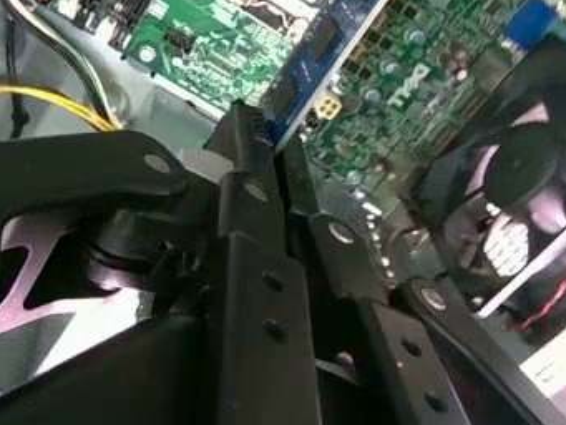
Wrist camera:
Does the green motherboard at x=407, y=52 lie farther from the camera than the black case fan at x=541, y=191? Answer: Yep
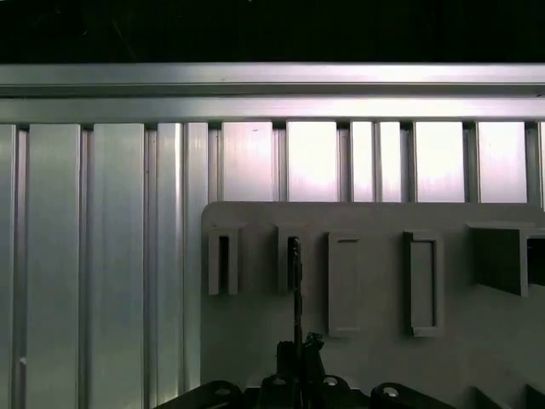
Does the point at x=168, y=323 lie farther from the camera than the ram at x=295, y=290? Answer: Yep
